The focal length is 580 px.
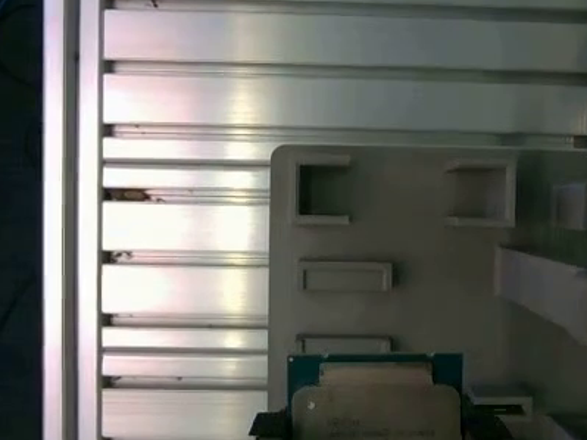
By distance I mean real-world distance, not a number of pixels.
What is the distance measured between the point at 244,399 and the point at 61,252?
0.148m

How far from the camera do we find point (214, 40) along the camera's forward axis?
0.365 meters

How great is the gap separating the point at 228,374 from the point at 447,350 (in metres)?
0.139

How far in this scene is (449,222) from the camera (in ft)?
1.109

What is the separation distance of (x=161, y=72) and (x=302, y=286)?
0.522 feet

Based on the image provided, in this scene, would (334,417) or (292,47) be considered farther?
(292,47)

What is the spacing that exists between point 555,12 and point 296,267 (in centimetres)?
23.0

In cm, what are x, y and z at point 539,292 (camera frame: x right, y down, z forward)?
(12.5, 3.7, 28.6)

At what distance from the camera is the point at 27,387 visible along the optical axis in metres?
1.215

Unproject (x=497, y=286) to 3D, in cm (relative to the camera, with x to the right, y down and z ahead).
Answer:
(12.8, 4.1, 35.4)

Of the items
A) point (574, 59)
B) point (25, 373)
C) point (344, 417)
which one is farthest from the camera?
point (25, 373)

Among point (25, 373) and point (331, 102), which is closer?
point (331, 102)

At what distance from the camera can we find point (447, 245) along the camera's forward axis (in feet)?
1.172

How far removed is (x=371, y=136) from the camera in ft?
1.193

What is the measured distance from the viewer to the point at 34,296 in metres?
1.204

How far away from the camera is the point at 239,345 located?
374 mm

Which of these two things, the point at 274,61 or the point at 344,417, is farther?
the point at 274,61

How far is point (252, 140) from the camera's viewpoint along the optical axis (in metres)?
0.368

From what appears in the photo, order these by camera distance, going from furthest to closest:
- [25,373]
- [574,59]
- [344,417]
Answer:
[25,373] > [574,59] > [344,417]

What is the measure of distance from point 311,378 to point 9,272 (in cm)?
120.5

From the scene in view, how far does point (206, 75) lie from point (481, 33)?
0.175 meters

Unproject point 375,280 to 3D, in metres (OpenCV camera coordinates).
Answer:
(0.050, 0.036, 0.348)

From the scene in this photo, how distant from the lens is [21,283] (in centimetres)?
120.6
